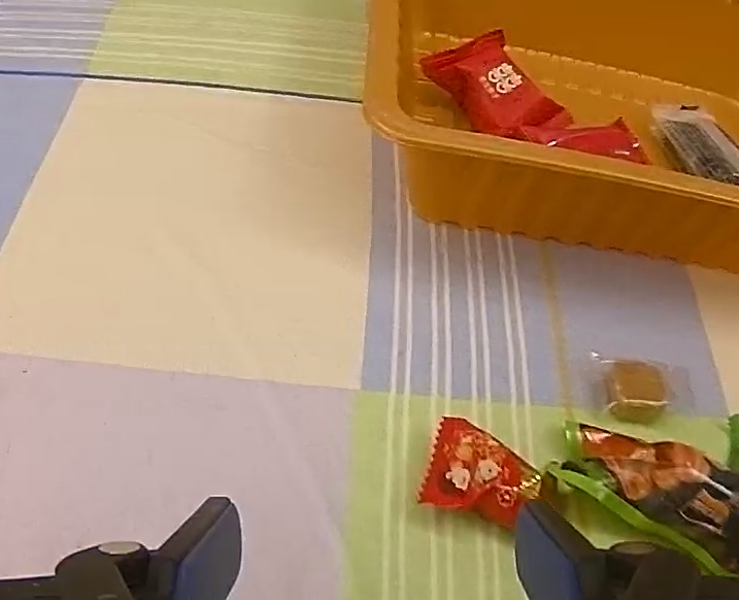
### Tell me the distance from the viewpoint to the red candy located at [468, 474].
The camera is 233 mm from the red candy located at [468, 474].

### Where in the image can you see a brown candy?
[633, 387]

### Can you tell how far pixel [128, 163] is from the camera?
328 mm from the camera.

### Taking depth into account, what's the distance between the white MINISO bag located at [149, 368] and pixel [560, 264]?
I don't see any white MINISO bag in this image.

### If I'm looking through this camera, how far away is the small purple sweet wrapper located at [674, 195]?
This image doesn't seem to have a small purple sweet wrapper in it.

